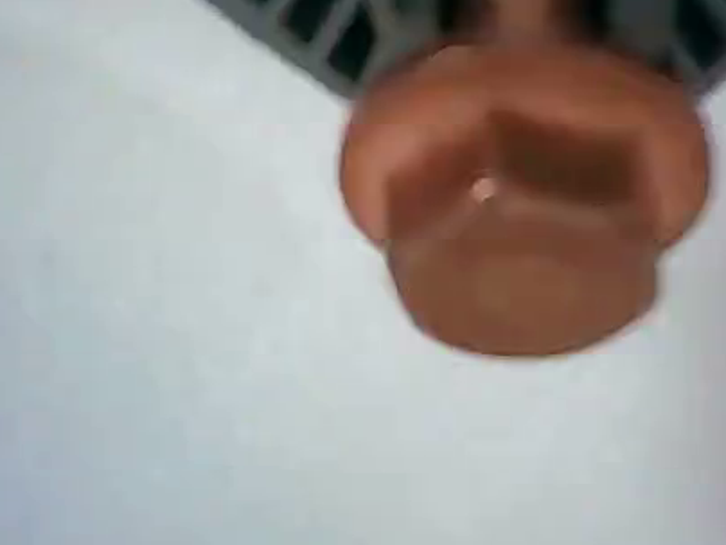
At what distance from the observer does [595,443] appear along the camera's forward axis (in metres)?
0.20

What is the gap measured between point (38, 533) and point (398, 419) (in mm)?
88

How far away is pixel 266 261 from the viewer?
14.5 centimetres

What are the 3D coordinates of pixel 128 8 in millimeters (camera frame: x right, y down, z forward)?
(-32, -36, 112)

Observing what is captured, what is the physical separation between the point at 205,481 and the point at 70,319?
58 mm

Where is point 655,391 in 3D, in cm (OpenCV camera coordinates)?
(6.7, 2.7, 19.1)

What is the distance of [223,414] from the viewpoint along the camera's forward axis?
0.17m

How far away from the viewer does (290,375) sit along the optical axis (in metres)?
0.17

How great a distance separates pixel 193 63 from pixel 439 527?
14.3 centimetres

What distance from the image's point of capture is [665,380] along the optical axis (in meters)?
0.19

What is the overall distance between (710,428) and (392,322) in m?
0.10

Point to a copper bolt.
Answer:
[525,198]

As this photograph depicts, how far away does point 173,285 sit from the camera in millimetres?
144

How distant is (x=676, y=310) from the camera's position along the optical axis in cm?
17.5

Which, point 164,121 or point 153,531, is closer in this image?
point 164,121

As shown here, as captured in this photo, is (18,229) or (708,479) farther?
(708,479)

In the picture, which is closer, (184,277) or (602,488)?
(184,277)

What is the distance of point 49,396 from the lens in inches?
6.17
